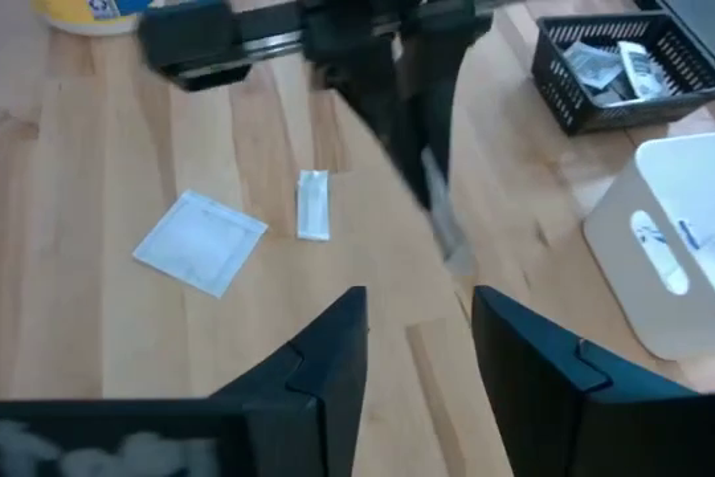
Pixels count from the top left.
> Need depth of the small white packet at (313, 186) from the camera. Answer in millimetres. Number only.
324
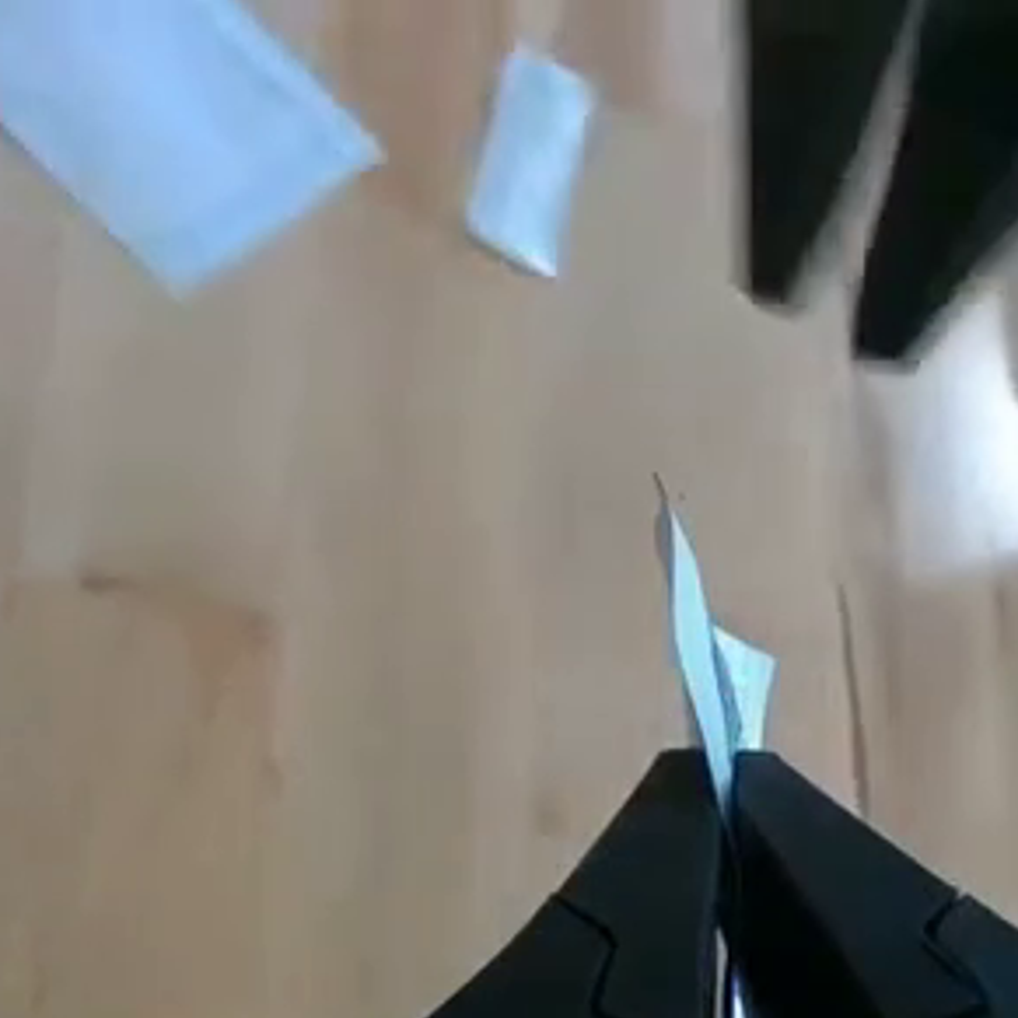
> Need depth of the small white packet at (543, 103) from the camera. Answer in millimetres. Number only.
269
